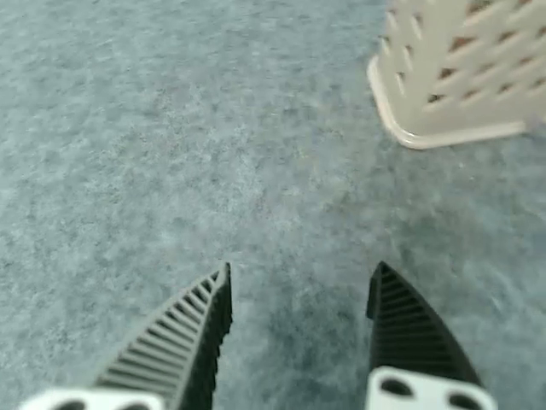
depth of the surface at (394, 148)	0.182 meters
the surface at (304, 260) camera range	0.164 meters
the surface at (388, 209) or the surface at (29, 137) in front	the surface at (388, 209)
the surface at (419, 169) camera range	0.176 meters
the surface at (441, 64) depth estimate	0.141 meters
the surface at (298, 293) observed depth	0.159 meters
the surface at (394, 148) / the surface at (304, 260) distance	0.069 meters
